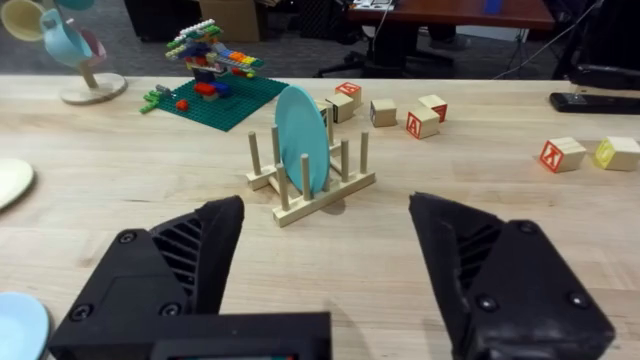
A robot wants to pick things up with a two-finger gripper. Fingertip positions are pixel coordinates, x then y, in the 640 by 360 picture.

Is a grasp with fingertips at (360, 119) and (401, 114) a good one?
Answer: Yes

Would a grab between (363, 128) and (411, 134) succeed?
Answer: No

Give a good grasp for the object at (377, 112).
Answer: [[360, 115], [406, 120]]

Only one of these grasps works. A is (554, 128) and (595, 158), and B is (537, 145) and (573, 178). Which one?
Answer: B

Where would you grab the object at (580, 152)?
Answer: [[530, 149], [590, 172]]

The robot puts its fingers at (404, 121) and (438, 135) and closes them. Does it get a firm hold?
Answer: Yes

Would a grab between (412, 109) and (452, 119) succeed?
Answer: Yes

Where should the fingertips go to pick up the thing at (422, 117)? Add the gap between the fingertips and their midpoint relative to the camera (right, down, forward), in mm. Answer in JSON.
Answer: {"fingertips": [[404, 115], [452, 135]], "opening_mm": 77, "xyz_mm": [144, -69, 510]}

